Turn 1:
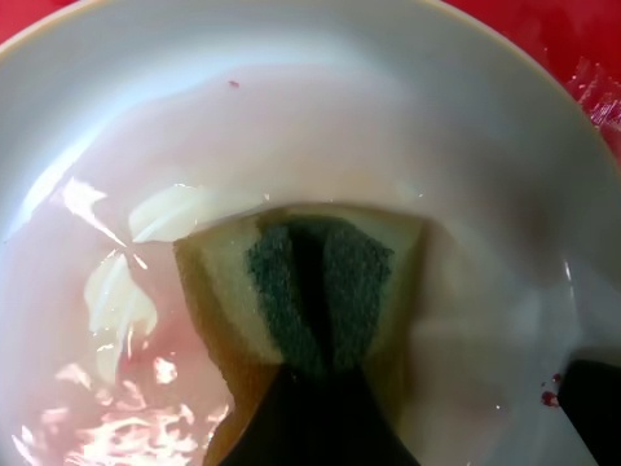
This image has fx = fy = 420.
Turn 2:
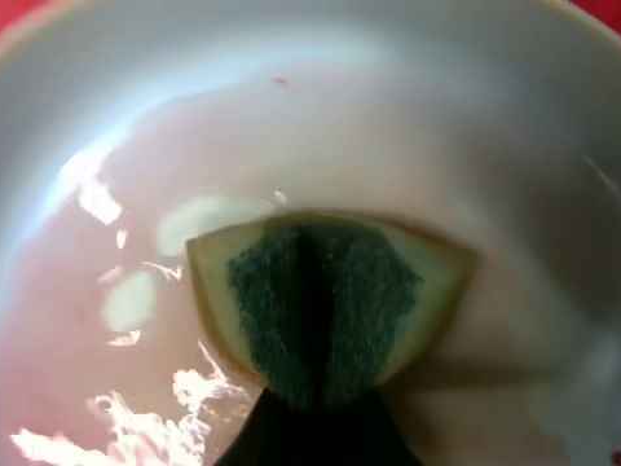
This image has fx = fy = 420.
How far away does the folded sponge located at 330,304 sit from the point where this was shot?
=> About 8.9 cm.
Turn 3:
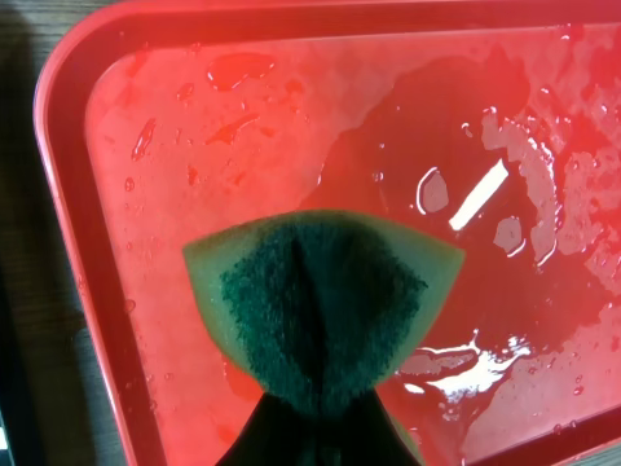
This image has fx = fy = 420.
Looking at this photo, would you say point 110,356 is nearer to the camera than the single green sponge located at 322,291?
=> No.
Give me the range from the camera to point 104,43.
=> About 16.1 cm.
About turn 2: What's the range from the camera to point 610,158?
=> About 8.9 cm.
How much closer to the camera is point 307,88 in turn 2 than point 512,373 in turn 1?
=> 3.0 cm.
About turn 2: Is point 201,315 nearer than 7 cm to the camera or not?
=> No.
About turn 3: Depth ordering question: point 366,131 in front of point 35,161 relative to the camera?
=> No.
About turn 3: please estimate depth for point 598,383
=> About 29.8 cm.
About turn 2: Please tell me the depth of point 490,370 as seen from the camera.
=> About 10.0 cm.
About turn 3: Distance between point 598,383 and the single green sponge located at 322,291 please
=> About 32.0 cm.
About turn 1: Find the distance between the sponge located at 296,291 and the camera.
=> About 10.1 cm.
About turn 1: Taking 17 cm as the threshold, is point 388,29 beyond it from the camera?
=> No.
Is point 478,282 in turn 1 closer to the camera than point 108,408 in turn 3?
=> Yes.
